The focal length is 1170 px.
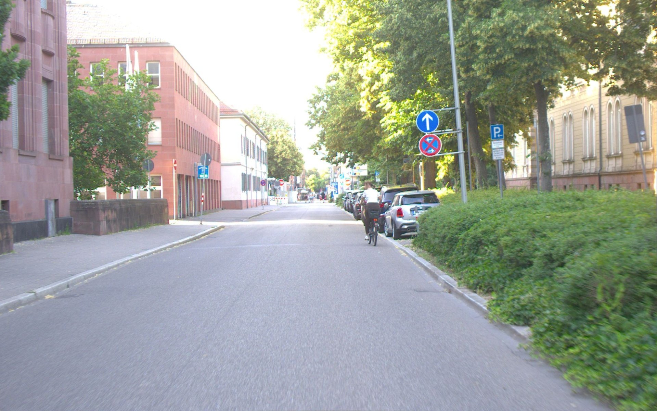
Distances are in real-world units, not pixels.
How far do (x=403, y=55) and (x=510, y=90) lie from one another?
701 cm

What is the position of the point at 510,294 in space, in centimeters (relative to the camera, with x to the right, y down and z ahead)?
(249, 125, 1580)

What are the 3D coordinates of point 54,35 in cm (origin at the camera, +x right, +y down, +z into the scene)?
(-807, -490, 3488)

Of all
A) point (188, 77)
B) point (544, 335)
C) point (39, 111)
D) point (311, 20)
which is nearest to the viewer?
point (544, 335)

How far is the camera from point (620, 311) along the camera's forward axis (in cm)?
960

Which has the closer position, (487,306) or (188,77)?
(487,306)

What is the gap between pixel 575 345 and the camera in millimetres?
9947

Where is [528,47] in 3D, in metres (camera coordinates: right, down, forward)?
(5.39, -4.07, 31.20)

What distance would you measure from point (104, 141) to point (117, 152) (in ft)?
3.08

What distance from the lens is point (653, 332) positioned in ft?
28.6

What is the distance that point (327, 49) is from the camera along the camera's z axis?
167 feet

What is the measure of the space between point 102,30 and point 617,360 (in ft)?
191

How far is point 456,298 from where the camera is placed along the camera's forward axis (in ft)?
57.3

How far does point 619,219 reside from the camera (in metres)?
16.0

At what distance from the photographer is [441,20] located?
37.9 metres

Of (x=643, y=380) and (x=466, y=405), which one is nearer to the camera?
(x=643, y=380)

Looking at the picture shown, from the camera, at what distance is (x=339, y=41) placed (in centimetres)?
5080

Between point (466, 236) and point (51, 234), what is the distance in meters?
15.1

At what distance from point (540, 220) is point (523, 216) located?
876 millimetres

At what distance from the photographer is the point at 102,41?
63.2 m

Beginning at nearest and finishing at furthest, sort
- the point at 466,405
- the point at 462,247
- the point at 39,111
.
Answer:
the point at 466,405 → the point at 462,247 → the point at 39,111

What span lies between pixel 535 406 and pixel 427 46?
104ft

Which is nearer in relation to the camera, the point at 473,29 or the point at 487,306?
the point at 487,306
